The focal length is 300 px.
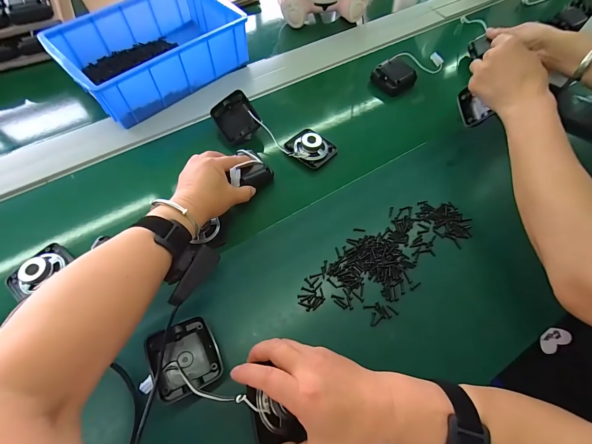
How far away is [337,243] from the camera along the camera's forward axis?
1.343ft

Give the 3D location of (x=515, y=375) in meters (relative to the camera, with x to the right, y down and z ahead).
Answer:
(0.409, 0.287, 0.553)

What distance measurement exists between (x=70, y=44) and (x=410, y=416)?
73.8 cm

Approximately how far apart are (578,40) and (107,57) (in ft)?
2.651

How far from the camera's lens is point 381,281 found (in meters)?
0.380

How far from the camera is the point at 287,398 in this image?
244 mm

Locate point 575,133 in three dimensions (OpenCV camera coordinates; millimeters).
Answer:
(531, -169, 565)

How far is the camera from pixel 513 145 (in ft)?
1.245

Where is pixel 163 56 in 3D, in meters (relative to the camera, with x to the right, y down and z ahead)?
(-0.209, -0.260, 0.468)

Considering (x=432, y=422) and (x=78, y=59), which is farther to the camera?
(x=78, y=59)

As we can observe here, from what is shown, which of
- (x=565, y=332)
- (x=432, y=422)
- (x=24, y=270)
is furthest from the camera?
(x=565, y=332)

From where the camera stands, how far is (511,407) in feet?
0.815

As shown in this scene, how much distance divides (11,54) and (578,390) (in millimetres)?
1139

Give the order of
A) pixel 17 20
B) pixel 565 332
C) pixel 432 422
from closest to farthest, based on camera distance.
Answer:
pixel 432 422 → pixel 565 332 → pixel 17 20

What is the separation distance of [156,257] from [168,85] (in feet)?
1.177

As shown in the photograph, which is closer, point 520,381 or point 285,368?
point 285,368

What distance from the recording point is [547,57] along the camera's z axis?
0.508m

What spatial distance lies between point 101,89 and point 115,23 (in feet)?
0.731

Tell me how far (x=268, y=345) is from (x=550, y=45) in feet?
2.124

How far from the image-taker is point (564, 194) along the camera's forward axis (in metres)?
0.313

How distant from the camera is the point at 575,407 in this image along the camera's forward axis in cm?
47.3

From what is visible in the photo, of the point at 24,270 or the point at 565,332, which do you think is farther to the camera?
the point at 565,332

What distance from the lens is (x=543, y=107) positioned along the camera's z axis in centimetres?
35.9
